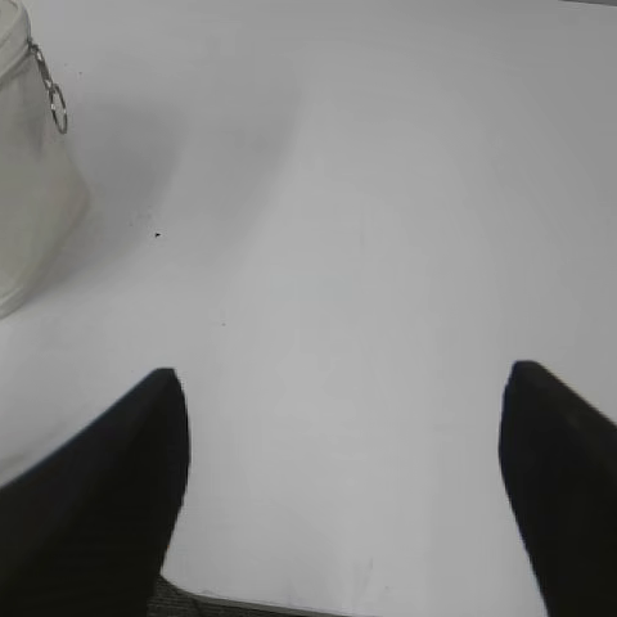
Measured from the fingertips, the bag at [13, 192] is 12.0 inches away.
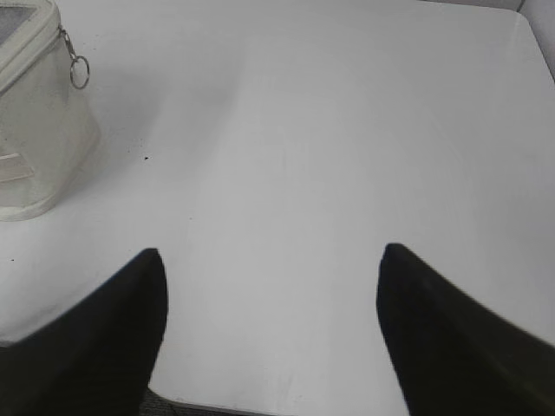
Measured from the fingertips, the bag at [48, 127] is 12.0 inches away.
